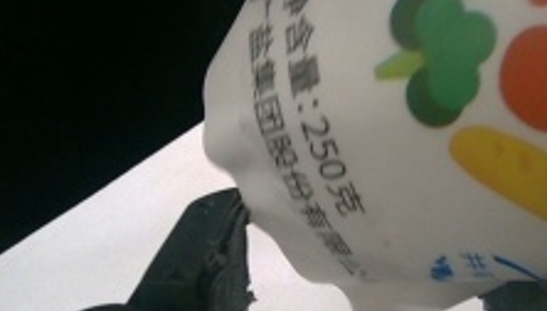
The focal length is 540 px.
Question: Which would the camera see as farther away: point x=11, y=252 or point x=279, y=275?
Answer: Point x=11, y=252

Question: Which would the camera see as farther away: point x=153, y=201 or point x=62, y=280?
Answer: Point x=153, y=201

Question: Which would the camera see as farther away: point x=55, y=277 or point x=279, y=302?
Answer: Point x=55, y=277

